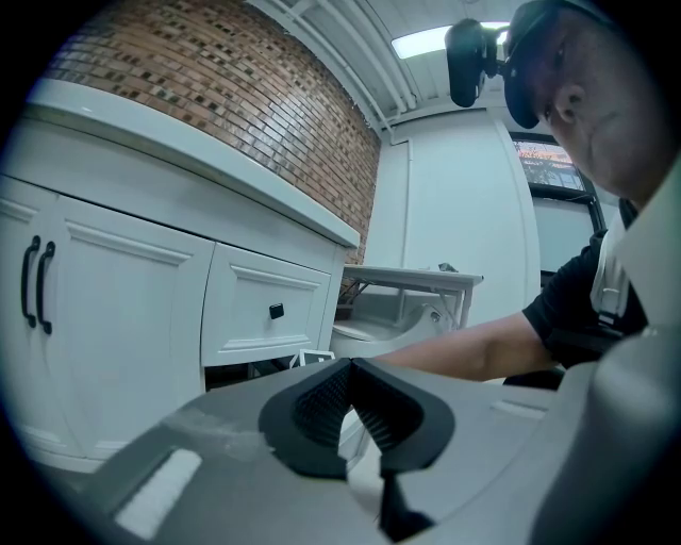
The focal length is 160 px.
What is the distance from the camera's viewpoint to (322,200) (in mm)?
981

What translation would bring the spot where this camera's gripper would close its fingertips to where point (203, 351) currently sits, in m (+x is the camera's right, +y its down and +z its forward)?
(-0.254, 0.084, 0.104)

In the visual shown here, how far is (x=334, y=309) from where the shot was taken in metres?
0.464

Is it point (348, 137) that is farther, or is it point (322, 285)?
point (348, 137)

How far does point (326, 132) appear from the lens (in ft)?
3.014

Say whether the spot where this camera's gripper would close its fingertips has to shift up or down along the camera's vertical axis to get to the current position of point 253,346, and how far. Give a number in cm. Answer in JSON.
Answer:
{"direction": "down", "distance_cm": 9.7}

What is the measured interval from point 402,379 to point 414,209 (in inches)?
56.08

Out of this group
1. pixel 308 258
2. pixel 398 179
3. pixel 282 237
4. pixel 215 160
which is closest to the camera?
pixel 215 160

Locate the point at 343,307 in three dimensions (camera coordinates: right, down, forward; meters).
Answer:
(-0.001, 0.237, 1.126)

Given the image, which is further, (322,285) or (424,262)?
(424,262)

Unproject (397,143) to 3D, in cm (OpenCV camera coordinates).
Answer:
(59.0, -142.7, 141.8)

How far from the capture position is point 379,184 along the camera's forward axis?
1.466m

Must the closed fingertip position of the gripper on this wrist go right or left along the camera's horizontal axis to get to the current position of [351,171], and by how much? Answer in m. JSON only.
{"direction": "right", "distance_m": 0.060}

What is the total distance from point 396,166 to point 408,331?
1542 mm

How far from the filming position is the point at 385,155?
4.861ft

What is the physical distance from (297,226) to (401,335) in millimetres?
600

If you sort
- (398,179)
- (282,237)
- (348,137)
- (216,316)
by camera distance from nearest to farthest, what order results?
(216,316), (282,237), (348,137), (398,179)

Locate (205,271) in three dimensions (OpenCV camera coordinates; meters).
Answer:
(-0.226, -0.003, 0.217)

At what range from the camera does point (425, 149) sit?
1243 millimetres

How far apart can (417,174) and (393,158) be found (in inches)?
14.89

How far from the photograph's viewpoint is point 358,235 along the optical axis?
0.481 m

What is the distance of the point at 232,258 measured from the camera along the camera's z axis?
25.1 cm

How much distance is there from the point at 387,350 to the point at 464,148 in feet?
5.838

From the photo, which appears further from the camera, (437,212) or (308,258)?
(437,212)

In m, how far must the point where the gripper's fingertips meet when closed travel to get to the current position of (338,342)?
0.683

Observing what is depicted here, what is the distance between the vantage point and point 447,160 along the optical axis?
1113 mm

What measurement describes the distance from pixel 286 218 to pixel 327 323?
0.296 m
